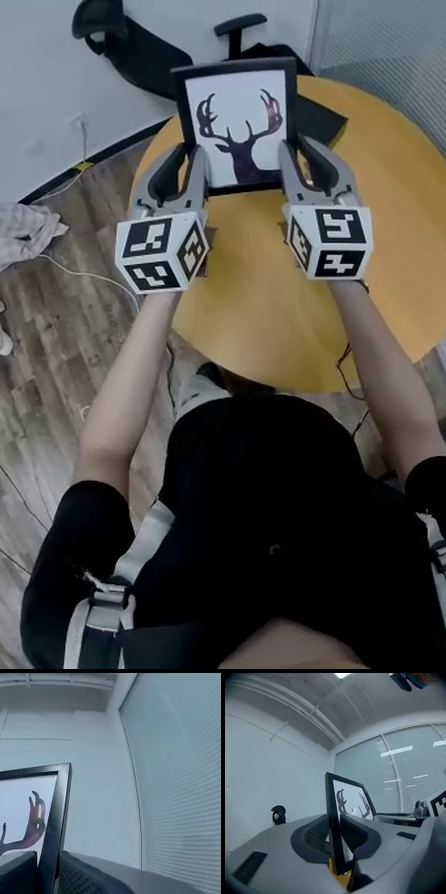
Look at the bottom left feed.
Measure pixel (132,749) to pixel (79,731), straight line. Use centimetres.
67.6 cm

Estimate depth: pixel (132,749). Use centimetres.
140.6 cm

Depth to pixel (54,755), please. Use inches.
55.4 in

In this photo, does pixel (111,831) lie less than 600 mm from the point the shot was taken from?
No

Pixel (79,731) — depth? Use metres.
1.615 m

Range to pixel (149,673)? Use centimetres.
104.2 cm

